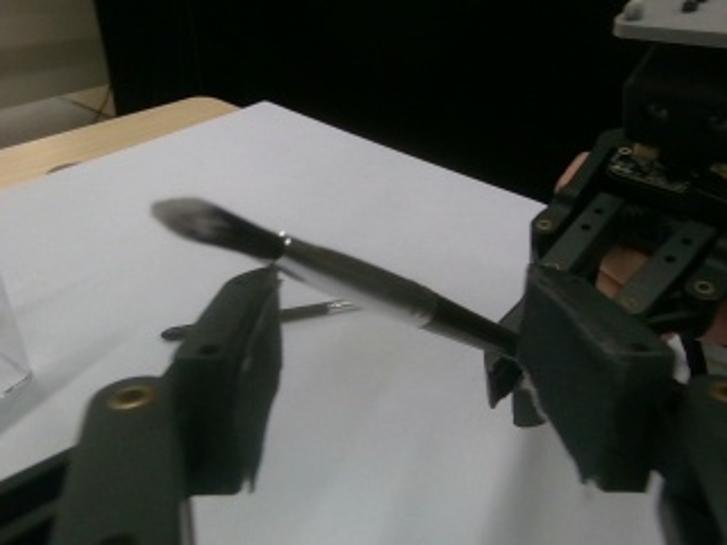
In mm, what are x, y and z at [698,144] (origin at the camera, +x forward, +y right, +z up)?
(173, 117, 45)

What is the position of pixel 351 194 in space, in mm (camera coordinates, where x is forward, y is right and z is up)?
(458, -12, 73)

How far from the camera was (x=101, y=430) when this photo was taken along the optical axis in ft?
0.201

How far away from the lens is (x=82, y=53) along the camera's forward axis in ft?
5.040

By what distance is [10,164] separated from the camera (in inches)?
17.25

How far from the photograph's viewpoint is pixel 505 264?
16.02 inches

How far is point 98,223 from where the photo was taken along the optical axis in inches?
14.04

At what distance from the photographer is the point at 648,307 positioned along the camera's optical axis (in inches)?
6.04

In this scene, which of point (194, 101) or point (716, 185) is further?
point (194, 101)

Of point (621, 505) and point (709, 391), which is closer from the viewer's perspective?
point (709, 391)

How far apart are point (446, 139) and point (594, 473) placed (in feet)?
3.458

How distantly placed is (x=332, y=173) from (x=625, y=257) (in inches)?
12.95

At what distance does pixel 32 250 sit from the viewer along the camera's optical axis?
32.0 centimetres

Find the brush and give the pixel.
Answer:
(351, 275)

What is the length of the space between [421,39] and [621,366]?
3.466 feet

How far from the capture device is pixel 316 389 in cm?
27.4

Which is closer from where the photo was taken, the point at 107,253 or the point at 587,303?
the point at 587,303

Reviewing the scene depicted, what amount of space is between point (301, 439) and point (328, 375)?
45 mm
